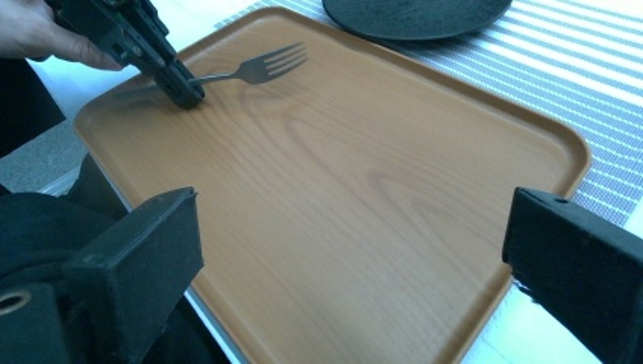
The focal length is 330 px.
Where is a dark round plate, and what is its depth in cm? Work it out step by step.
Position in the image: (417, 15)
Edge pixels: (334, 20), (495, 20)
Apparent span = 495 - 334 = 161 px
Actual span ≈ 16.3 cm
Depth = focal length * actual span / apparent span = 330 * 16.3 / 161 = 33.4 cm
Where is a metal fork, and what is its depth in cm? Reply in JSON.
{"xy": [258, 70], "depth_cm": 31.7}
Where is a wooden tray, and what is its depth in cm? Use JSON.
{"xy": [364, 197], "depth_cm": 23.7}
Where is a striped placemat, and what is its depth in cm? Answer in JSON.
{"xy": [599, 69], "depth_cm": 29.3}
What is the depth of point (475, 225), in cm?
21.5
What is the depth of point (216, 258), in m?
0.221
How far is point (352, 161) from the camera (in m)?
0.258
